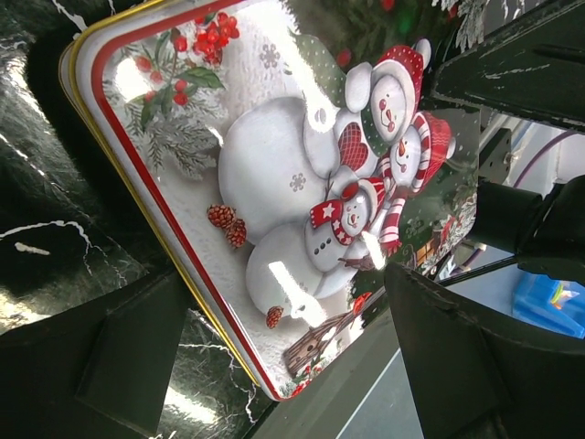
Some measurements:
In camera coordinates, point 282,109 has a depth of 0.113 m.
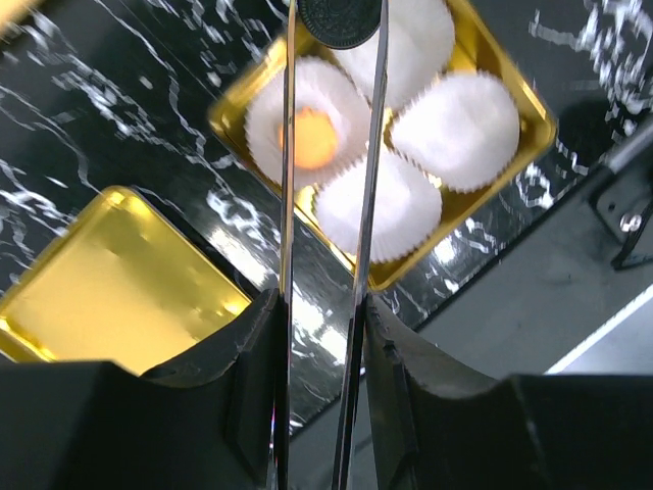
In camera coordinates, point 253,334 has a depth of 0.098 m.
